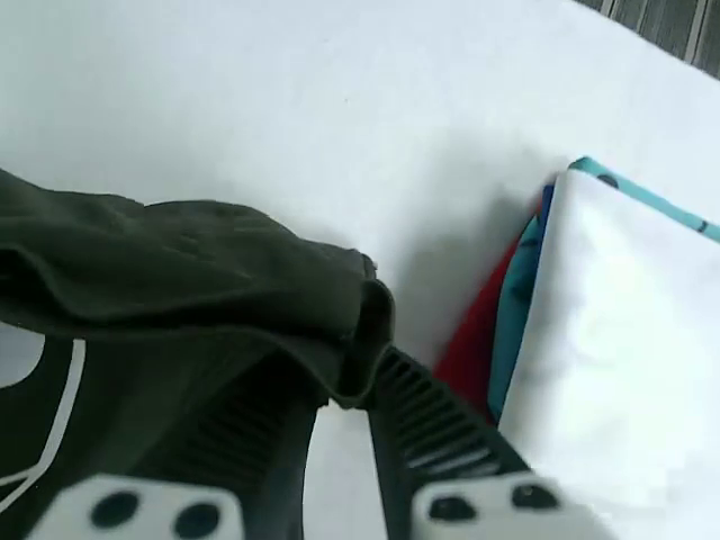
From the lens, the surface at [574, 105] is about 26.4 cm away.
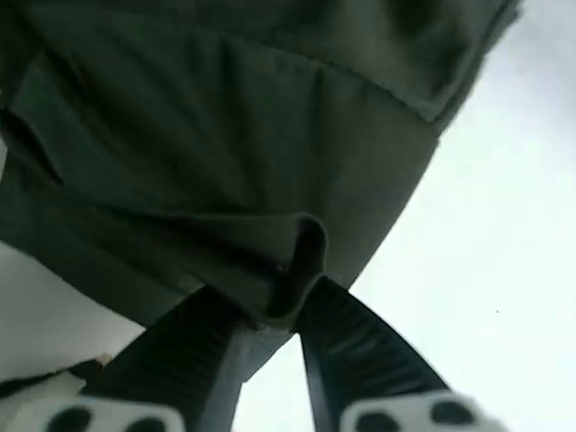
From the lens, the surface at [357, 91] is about 16.1 cm away.
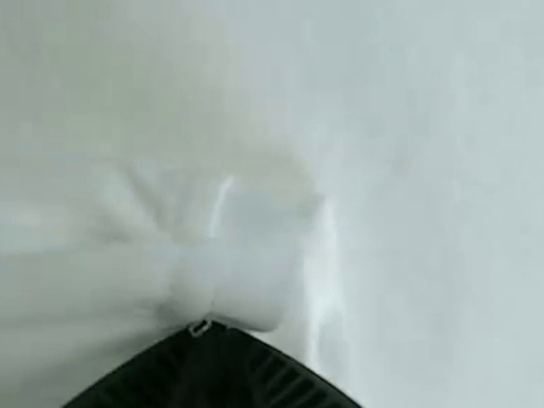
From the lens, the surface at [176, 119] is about 12.0 cm away.
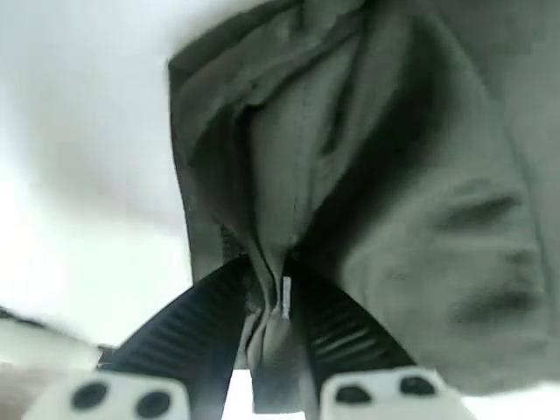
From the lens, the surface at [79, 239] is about 13.2 cm away.
